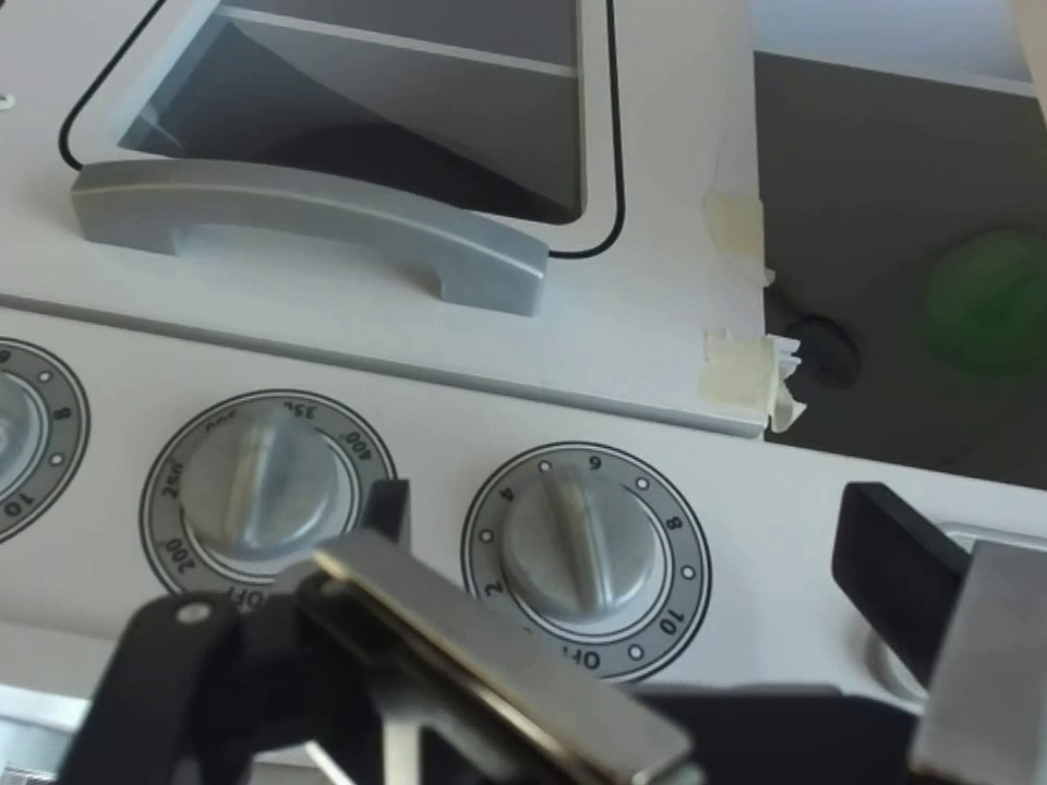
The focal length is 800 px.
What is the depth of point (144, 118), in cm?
25.5
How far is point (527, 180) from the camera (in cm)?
32.9
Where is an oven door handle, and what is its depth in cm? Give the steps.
Location: (307, 218)
Endpoints: (74, 184), (547, 265)
Apparent size = √((547 - 74)² + (265 - 184)²) = 480 px
Actual size ≈ 12.2 cm
Distance = focal length × actual size / apparent size = 800 × 12.2 / 480 = 20.3 cm
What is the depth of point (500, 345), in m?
0.21
